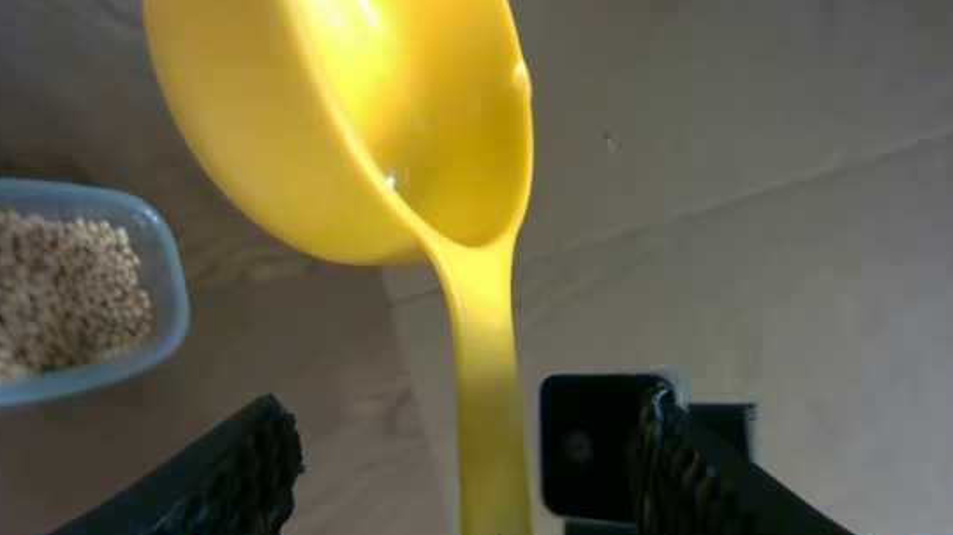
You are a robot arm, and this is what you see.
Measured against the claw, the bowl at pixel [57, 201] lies left.
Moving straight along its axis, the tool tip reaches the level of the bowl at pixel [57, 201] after 24.1 cm.
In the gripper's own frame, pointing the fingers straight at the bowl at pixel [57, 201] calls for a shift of 24.8 cm to the left and 6.1 cm down.
